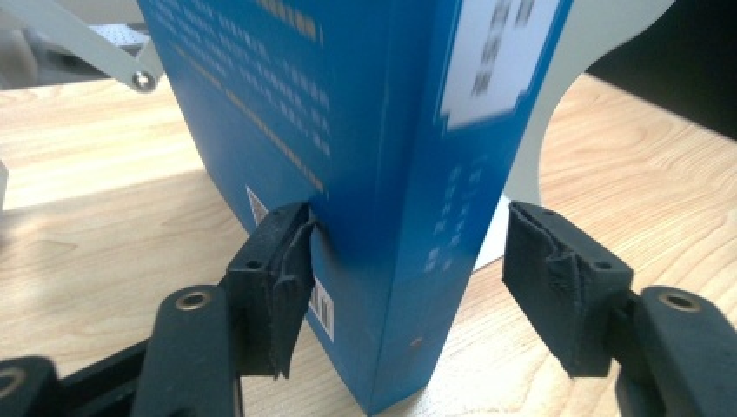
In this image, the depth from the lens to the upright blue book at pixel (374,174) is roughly 0.06 m.
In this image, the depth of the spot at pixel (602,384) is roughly 0.16 m.
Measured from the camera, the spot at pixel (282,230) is 0.08 m away.
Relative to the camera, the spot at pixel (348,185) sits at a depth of 0.07 m.
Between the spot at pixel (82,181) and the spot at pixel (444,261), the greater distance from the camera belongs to the spot at pixel (82,181).
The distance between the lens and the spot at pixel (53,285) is 0.16 m.
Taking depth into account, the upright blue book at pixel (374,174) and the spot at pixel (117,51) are 0.18 m apart.
